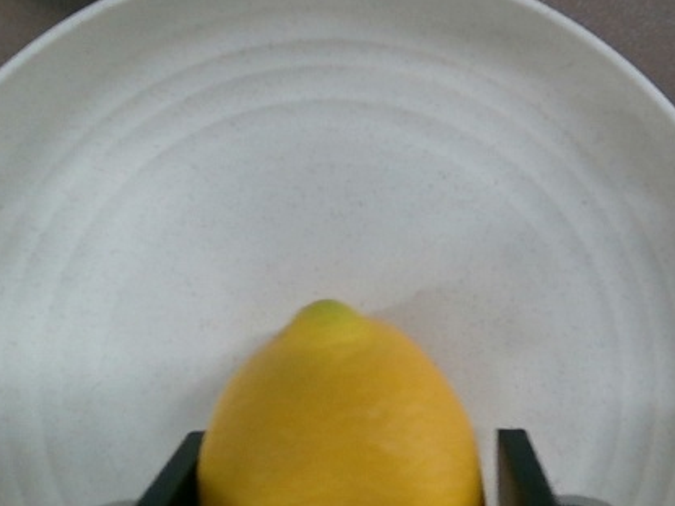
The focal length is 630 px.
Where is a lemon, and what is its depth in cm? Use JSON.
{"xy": [344, 467], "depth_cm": 11.7}
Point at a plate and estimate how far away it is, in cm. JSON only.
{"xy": [526, 191], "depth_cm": 16.5}
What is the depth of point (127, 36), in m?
0.142
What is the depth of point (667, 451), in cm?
16.2
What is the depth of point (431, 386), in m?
0.135
